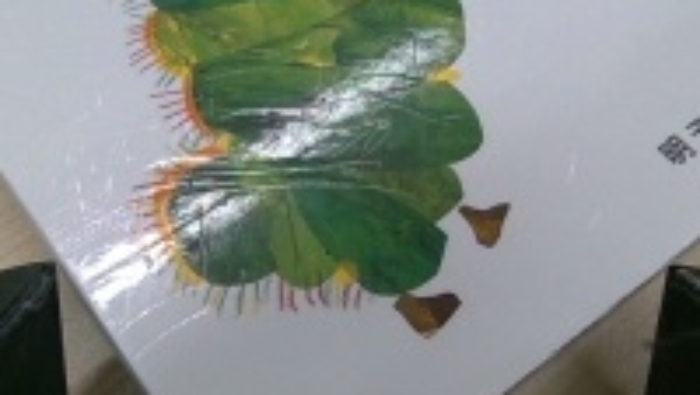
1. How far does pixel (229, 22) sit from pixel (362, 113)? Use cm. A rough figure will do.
approximately 2 centimetres
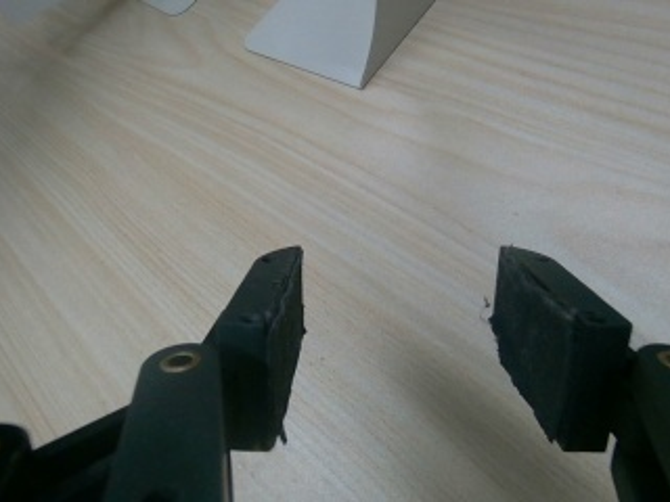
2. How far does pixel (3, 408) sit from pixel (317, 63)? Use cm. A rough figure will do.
approximately 20 centimetres
